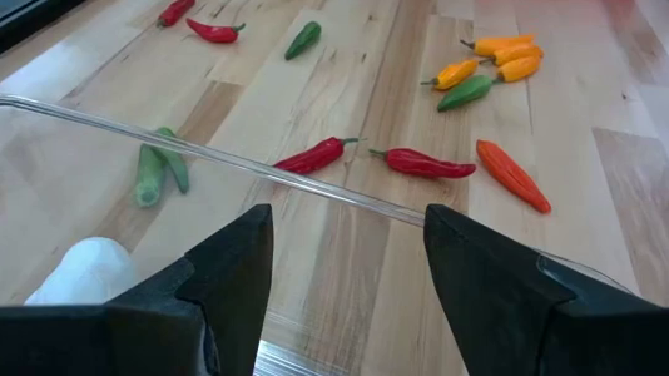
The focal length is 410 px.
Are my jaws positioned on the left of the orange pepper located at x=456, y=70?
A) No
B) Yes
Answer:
B
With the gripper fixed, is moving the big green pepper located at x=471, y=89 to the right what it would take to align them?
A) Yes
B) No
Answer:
B
